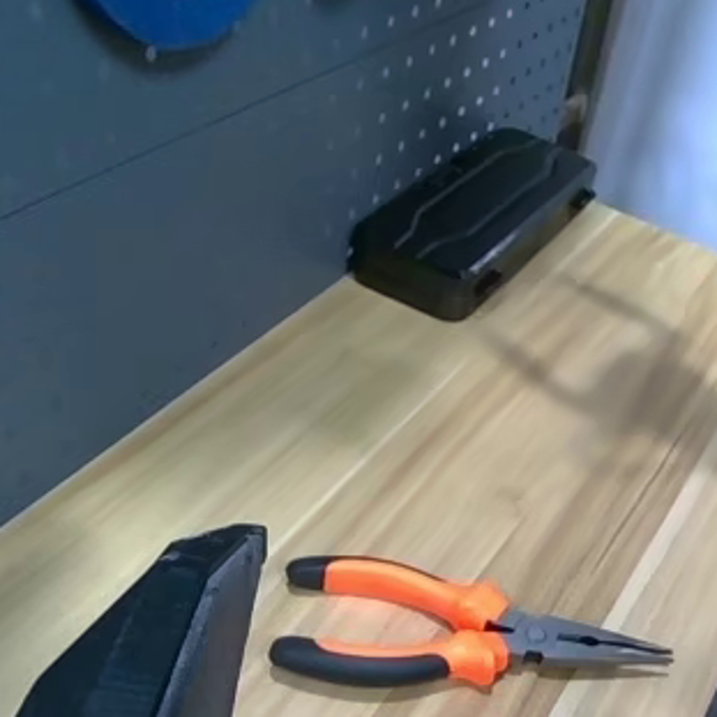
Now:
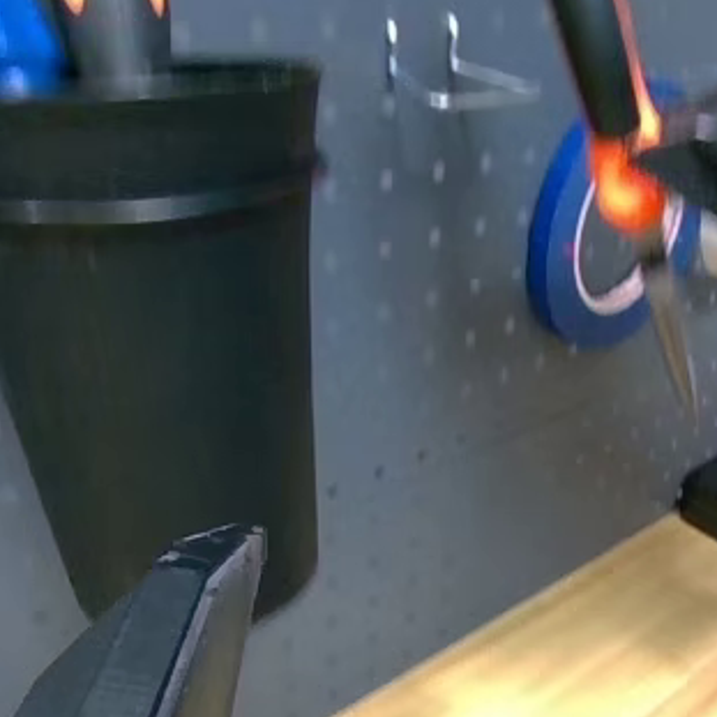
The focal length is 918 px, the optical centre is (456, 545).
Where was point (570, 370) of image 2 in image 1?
[154, 84]
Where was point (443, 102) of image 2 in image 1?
out of view
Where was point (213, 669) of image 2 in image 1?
on the gripper
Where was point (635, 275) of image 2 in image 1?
out of view
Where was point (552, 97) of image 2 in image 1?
out of view
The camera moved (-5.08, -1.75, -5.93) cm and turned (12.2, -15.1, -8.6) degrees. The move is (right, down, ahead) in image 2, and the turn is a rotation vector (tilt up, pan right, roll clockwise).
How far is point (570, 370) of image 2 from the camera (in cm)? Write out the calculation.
Match in image 1: (154, 84)
Lens distortion: small
Corrected for the turn = (154, 84) rotated by (-12.2, 15.1, 8.6) degrees = (468, 303)
Parallax in x = 468 - 570 = -102 px
Pixels from centre = 468 - 456 = 12 px
Depth = (focal length · move right - pixels from centre · move ahead) / parallax = (918 · (-5.08) - 12 · (-5.93)) / (-102) = (-4663.44 - (-71.16)) / (-102) = -4592.28 / (-102) = 45.0 cm
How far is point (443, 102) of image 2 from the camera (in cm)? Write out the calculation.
Match in image 1: out of view, so can't triangulate
Depth ≈ 30.9 cm
